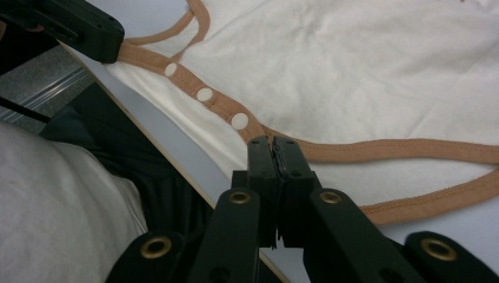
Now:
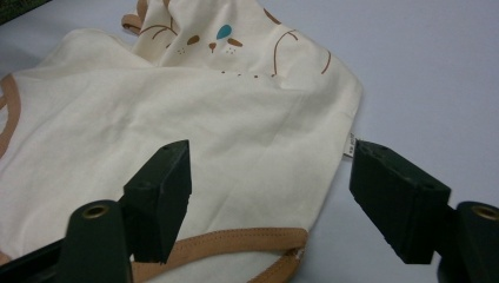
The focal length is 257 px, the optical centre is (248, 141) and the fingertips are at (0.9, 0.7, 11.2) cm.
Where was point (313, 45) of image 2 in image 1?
out of view
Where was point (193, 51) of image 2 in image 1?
out of view
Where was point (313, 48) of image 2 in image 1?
out of view
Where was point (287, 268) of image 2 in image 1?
out of view
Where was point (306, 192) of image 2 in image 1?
out of view
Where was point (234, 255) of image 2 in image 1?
[441, 161]
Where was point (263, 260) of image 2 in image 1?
[472, 169]
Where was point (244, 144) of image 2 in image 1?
[436, 68]
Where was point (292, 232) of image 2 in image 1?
out of view
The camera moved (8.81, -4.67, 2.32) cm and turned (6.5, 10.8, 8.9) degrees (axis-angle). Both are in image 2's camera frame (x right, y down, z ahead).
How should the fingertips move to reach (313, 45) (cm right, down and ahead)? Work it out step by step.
Match in image 1: out of view, so can't triangulate
Estimated depth ≈ 21.6 cm
Right of the camera = (x - centre x) * depth / focal length = (313 - 248) * 21.6 / 257 = 5.5 cm
Down from the camera = (y - centre y) * depth / focal length = (45 - 141) * 21.6 / 257 = -8.1 cm
Offset = (right, down, depth) - fingertips = (5.5, -8.1, 21.6) - (0.9, 0.7, 11.2) = (4.6, -8.8, 10.4) cm
Would closing now pinch that exact spot? no
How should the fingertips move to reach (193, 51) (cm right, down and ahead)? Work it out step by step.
Match in image 1: out of view, so can't triangulate
Estimated depth ≈ 22.4 cm
Right of the camera = (x - centre x) * depth / focal length = (193 - 248) * 22.4 / 257 = -4.8 cm
Down from the camera = (y - centre y) * depth / focal length = (51 - 141) * 22.4 / 257 = -7.8 cm
Offset = (right, down, depth) - fingertips = (-4.8, -7.8, 22.4) - (0.9, 0.7, 11.2) = (-5.7, -8.5, 11.2) cm
Would closing now pinch that exact spot? no
